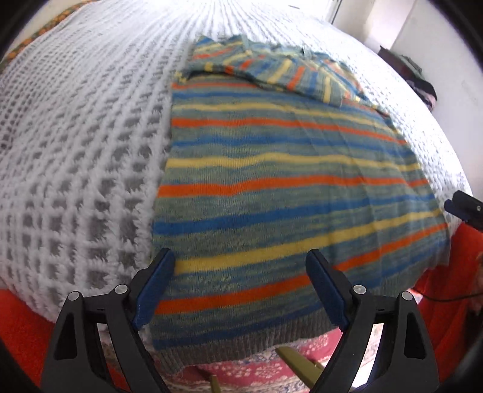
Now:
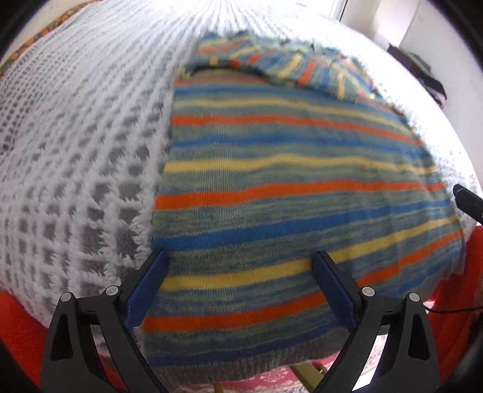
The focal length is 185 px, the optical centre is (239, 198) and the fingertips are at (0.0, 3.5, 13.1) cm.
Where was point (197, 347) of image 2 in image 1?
[199, 327]
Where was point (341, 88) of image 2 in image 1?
[328, 92]
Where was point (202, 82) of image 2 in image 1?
[198, 87]
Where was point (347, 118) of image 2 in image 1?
[332, 120]
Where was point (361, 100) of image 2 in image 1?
[347, 103]
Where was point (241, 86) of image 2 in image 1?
[234, 91]
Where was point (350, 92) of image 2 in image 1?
[336, 95]
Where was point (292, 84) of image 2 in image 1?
[281, 89]
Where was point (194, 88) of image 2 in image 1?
[190, 92]
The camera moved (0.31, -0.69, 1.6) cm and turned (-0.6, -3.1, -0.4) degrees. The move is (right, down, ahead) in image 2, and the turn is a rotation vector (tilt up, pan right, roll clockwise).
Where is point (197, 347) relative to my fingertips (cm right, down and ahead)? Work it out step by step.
In image 1: (199, 327)
Lens distortion: too large to triangulate
Depth by eye ≈ 7.3 cm
Right of the camera ≈ -2.2 cm
Down from the camera ≈ 7.9 cm
From the fingertips = (right, down, depth) - fingertips = (-2.2, 7.9, 7.3) - (0.0, 3.5, 13.1) = (-2.2, 4.4, -5.8) cm
Between the fingers? no
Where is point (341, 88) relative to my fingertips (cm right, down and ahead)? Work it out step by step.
In image 1: (328, 92)
Lens distortion: too large to triangulate
Depth by eye ≈ 19.9 cm
Right of the camera ≈ 14.5 cm
Down from the camera ≈ -15.7 cm
From the fingertips = (right, down, depth) - fingertips = (14.5, -15.7, 19.9) - (0.0, 3.5, 13.1) = (14.5, -19.2, 6.8) cm
Between the fingers? no
